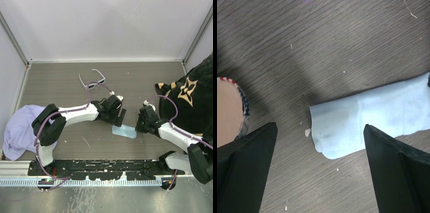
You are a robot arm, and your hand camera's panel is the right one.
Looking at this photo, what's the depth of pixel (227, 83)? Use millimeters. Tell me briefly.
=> Around 125 mm.
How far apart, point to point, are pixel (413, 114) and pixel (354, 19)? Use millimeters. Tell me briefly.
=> The distance is about 117 mm.
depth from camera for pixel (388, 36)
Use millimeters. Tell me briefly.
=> The depth is 154 mm.
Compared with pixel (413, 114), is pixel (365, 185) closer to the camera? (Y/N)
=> N
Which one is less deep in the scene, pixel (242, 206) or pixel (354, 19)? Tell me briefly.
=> Going with pixel (242, 206).
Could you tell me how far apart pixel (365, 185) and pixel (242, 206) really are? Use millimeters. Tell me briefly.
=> Around 172 mm, point to point.
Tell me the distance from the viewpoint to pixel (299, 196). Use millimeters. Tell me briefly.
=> The camera is 204 mm from pixel (299, 196).
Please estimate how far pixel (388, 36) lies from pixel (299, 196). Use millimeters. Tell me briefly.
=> Close to 196 mm.
